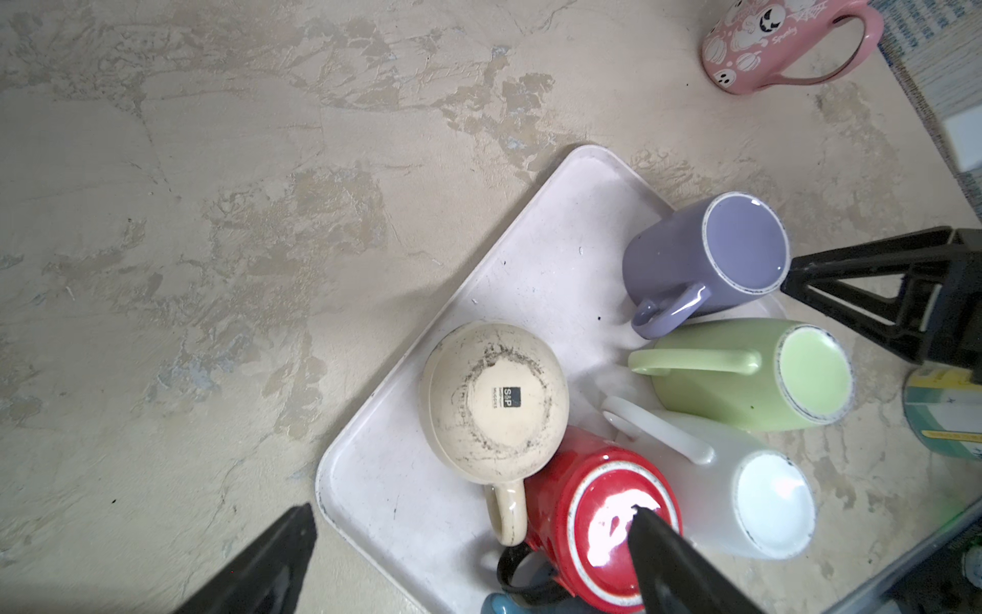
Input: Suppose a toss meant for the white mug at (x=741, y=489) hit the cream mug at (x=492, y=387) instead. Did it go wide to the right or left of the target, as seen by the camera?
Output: left
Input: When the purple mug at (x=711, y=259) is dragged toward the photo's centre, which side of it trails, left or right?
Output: right
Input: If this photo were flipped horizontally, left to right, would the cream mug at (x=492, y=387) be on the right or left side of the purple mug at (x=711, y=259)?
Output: right
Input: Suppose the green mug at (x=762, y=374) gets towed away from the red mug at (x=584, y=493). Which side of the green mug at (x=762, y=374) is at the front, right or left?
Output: right
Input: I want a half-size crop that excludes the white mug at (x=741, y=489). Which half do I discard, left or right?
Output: right
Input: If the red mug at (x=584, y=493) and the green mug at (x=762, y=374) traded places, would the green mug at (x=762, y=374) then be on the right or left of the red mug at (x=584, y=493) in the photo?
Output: left
